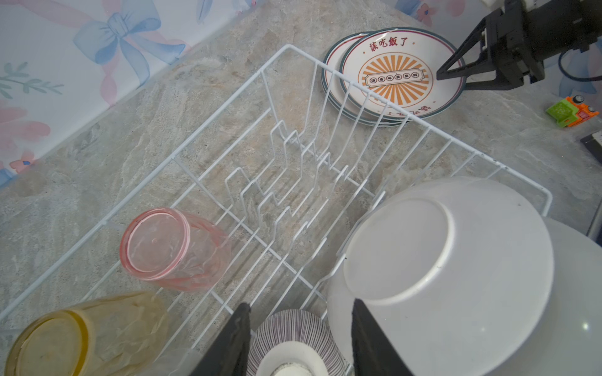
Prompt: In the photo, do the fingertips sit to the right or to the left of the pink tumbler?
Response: Right

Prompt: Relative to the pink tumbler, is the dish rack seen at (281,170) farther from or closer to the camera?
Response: Farther

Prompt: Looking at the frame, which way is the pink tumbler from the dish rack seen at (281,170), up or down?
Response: Down

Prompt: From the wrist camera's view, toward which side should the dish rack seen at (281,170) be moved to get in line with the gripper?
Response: Right

